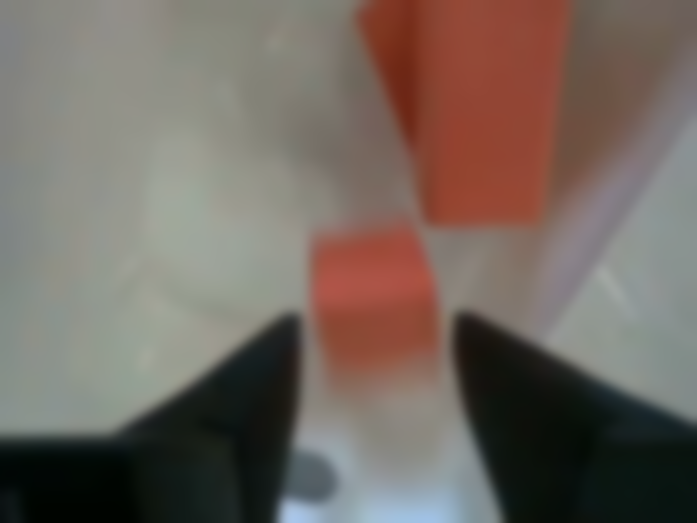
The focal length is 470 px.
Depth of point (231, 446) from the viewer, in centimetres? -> 6
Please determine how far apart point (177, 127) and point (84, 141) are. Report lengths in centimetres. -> 4
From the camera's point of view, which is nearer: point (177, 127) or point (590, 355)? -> point (177, 127)
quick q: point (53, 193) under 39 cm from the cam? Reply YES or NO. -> YES
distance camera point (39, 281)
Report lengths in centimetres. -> 20
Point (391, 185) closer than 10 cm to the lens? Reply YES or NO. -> NO
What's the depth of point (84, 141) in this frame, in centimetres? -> 17
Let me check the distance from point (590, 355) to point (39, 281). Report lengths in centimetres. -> 24
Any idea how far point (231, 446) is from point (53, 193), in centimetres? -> 16
